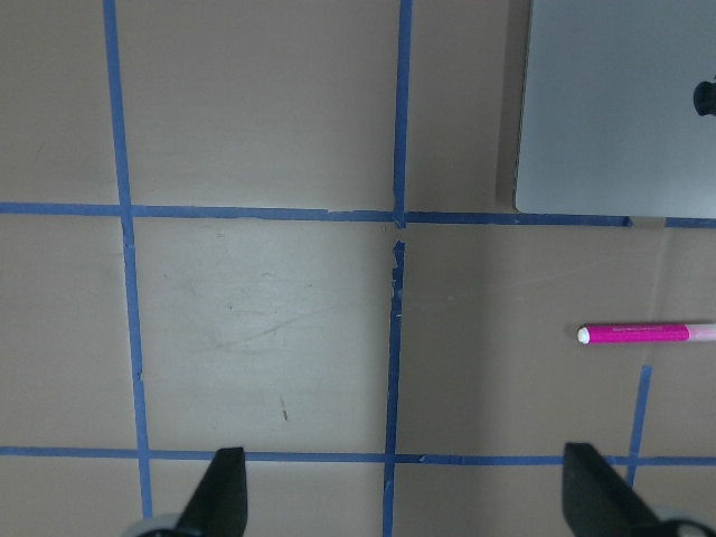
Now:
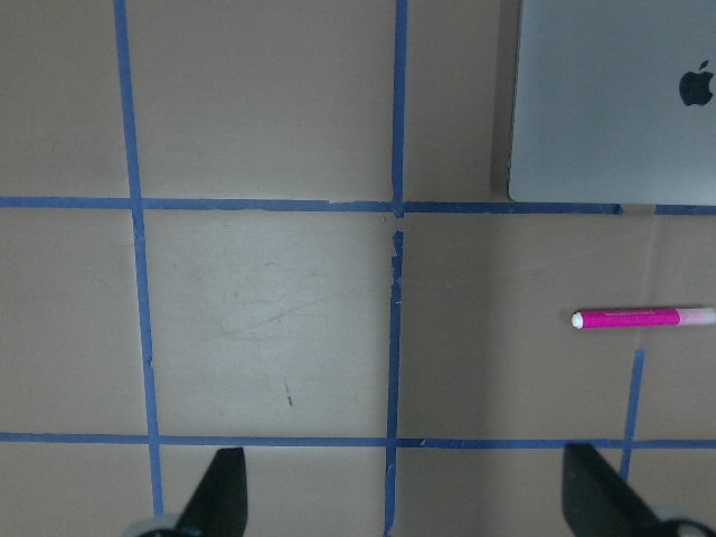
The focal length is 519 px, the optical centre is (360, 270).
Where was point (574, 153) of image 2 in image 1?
[583, 163]
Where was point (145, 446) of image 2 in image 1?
[135, 461]
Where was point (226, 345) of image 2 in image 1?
[219, 357]
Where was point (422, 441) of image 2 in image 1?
[421, 457]
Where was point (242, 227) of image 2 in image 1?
[236, 236]
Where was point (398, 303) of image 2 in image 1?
[399, 316]
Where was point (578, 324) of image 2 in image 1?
[584, 339]
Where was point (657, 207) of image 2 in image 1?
[667, 220]
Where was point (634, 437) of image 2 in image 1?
[639, 454]
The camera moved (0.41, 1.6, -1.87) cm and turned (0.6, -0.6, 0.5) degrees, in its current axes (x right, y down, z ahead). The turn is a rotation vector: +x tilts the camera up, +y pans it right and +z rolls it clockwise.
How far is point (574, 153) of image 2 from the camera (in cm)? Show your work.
In image 1: (583, 163)
Lens distortion: small
With the camera's turn undone = (583, 163) rotated by (-0.6, 0.6, -0.5) degrees = (588, 166)
Parallax in x = 588 - 574 = 14 px
Pixels from centre = 588 - 360 = 228 px
Depth = (focal length * move right - pixels from centre * move ahead) / parallax = (519 * 0.41 - 228 * (-1.87)) / 14 = (212.79 - (-426.36)) / 14 = 639.15 / 14 = 45.7 cm
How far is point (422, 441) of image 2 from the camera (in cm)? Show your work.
In image 1: (421, 457)
Lens distortion: small
With the camera's turn undone = (421, 457) rotated by (-0.6, 0.6, -0.5) degrees = (428, 463)
Parallax in y = 463 - 441 = 22 px
Pixels from centre = 463 - 270 = 193 px
Depth = (focal length * move down - pixels from centre * move ahead) / parallax = (519 * 1.6 - 193 * (-1.87)) / 22 = (830.4 - (-360.91)) / 22 = 1191.31 / 22 = 54.2 cm
